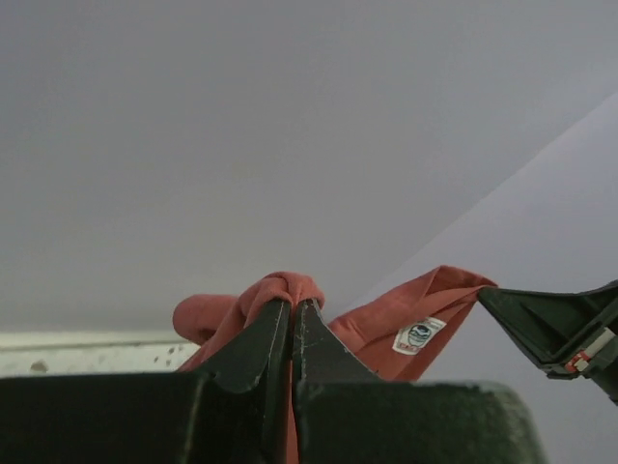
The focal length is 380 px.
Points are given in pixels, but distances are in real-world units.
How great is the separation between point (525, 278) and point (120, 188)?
0.713 meters

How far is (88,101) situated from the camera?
12.20 inches

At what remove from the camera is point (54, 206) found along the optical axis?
37.4 centimetres

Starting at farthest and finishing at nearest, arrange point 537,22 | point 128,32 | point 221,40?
point 537,22
point 221,40
point 128,32

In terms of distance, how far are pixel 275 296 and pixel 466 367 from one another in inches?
29.61

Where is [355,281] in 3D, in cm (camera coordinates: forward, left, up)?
(85.4, -9.2, -10.5)

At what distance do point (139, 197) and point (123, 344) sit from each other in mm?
281

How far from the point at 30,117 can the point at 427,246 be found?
0.752 m

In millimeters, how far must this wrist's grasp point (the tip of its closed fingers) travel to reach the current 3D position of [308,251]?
513

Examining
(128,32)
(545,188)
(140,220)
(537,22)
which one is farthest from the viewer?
(545,188)

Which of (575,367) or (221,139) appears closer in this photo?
(575,367)

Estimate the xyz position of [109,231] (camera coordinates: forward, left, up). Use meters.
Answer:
(0.429, 0.236, 0.004)

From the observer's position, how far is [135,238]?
0.456 meters

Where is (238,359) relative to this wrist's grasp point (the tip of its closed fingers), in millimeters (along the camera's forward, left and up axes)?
(-68, 8, -2)

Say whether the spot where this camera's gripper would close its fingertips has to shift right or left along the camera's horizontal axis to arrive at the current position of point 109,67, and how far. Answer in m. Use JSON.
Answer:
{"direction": "left", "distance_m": 0.156}

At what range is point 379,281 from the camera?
91.3 cm

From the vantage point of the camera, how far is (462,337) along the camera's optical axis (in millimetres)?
780

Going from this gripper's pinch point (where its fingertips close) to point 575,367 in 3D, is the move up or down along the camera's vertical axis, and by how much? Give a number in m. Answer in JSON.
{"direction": "down", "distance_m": 0.080}

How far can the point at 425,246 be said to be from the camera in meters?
0.864

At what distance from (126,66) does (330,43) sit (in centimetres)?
18.7

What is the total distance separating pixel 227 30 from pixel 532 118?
0.557 m

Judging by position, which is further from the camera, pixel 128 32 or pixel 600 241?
pixel 600 241

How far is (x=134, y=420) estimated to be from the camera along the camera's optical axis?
0.030 metres

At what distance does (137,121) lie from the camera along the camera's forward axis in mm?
342

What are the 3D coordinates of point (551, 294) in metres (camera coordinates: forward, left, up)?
(0.335, -0.213, -0.053)

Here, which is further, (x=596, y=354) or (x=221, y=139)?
(x=221, y=139)

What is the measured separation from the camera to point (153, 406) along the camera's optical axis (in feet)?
0.102
